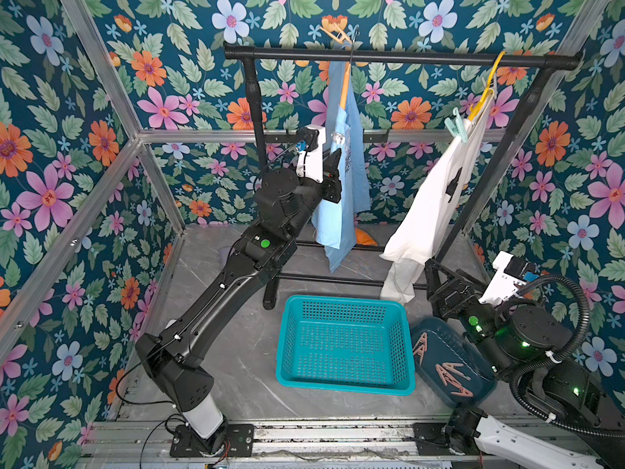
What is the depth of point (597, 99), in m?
0.710
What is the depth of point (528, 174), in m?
0.929
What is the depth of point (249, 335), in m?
0.934
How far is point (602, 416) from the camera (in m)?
0.403
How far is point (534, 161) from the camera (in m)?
0.907
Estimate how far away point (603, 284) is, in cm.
70.3
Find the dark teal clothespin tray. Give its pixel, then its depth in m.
(443, 354), 0.890 m
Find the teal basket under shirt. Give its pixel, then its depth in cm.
(363, 349), 90.2 cm
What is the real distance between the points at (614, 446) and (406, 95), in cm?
85.6
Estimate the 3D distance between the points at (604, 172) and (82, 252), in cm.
126.6
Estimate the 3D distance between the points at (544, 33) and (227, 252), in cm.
111.2
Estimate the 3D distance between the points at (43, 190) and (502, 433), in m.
1.080
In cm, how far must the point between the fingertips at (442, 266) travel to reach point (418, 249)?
14.9
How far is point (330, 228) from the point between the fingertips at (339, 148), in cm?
16.6
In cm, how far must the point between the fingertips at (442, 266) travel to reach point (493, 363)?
19.2
